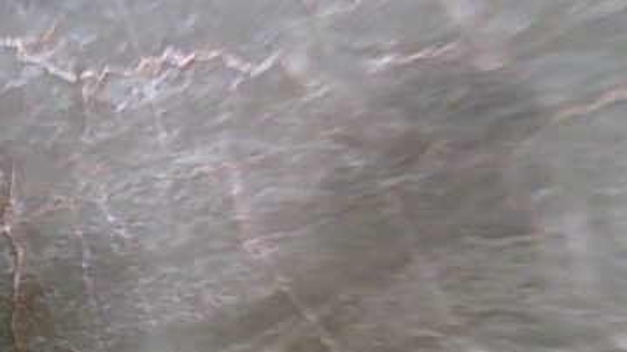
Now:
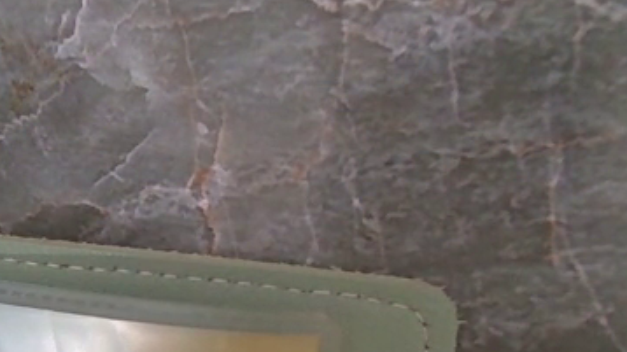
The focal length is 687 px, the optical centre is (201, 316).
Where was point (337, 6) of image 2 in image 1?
[76, 78]
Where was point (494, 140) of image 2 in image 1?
[193, 165]
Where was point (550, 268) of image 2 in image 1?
[245, 254]
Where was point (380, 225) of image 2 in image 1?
[128, 232]
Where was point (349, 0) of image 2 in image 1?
[83, 74]
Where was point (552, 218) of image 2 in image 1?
[239, 217]
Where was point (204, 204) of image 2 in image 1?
[7, 228]
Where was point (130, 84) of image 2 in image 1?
out of view
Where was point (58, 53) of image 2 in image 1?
out of view
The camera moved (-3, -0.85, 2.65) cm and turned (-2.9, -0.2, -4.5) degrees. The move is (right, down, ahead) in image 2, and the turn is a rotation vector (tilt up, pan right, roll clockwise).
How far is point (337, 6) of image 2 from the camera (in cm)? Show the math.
Match in image 1: (76, 78)
Lens distortion: small
Corrected for the turn = (76, 78) rotated by (2.9, 0.2, 4.5) degrees = (97, 29)
Shift in x = 97 - 337 = -240 px
Pixels from centre = 97 - 201 = -104 px
Depth = (focal length · move right - pixels from centre · move ahead) / shift = (687 · (-3) - (-104) · 2.65) / (-240) = (-2061 - (-275.6)) / (-240) = -1785.4 / (-240) = 7.4 cm
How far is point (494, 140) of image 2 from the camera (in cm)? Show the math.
Match in image 1: (193, 165)
Lens distortion: small
Corrected for the turn = (193, 165) rotated by (2.9, 0.2, 4.5) degrees = (209, 128)
Shift in x = 209 - 494 = -285 px
Pixels from centre = 209 - 201 = 8 px
Depth = (focal length · move right - pixels from centre · move ahead) / shift = (687 · (-3) - 8 · 2.65) / (-285) = (-2061 - 21.2) / (-285) = -2082.2 / (-285) = 7.3 cm
